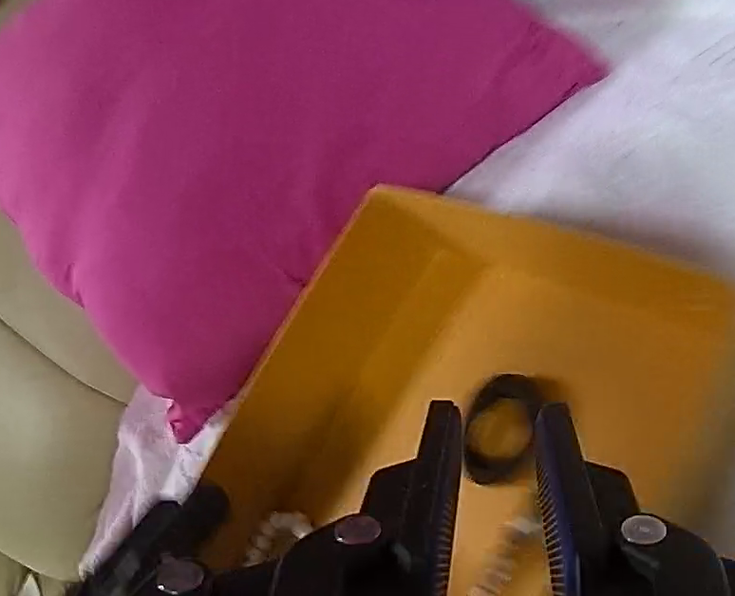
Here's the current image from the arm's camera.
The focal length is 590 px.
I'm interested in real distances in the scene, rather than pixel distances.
The direct distance between the spot at <257, 551> and the spot at <484, 81> works out to 306 mm.
The estimated depth of the spot at <60, 494> from the camera is 462 mm.
With the spot at <665, 540> set to zero depth, the spot at <484, 81> sits at 256 mm.
Measured in 3D, the distance from the spot at <715, 10> to the spot at <11, 225> is 584 mm.
